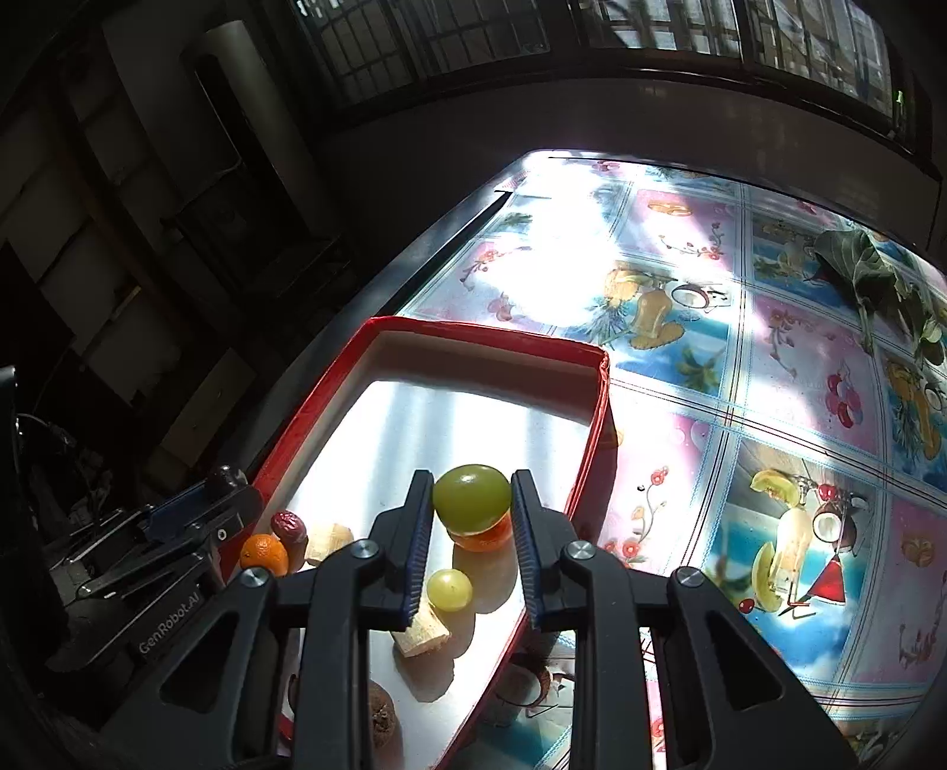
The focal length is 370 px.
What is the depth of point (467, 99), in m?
1.023
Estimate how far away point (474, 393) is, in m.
0.255
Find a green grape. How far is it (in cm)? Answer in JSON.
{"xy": [472, 496], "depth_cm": 11.2}
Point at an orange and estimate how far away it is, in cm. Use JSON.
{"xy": [264, 552], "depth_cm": 19.0}
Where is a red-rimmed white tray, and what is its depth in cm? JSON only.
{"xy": [435, 397], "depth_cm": 26.3}
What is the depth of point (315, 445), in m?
0.267
